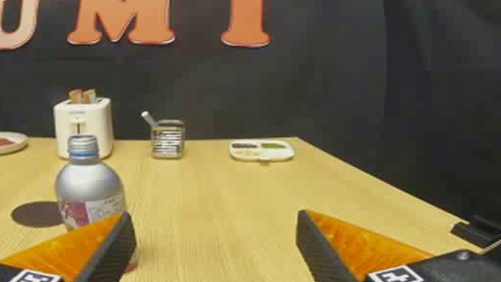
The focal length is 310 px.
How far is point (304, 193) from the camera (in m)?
0.527
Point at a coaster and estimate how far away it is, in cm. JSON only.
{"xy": [37, 216], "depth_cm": 41.0}
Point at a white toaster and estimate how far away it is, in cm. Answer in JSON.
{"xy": [84, 125], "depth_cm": 71.2}
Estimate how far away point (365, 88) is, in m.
0.935
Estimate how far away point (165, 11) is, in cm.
94.0
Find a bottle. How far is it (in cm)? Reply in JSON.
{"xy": [89, 187], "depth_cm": 26.1}
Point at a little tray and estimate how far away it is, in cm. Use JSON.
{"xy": [261, 150], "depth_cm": 78.5}
